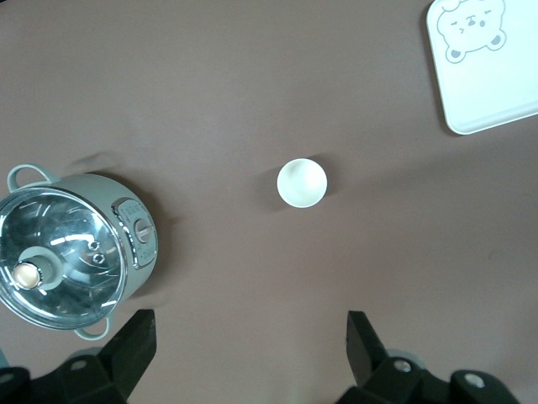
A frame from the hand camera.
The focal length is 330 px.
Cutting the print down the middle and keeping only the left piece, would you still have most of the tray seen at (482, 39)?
No.
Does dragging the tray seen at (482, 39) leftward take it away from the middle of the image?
No.
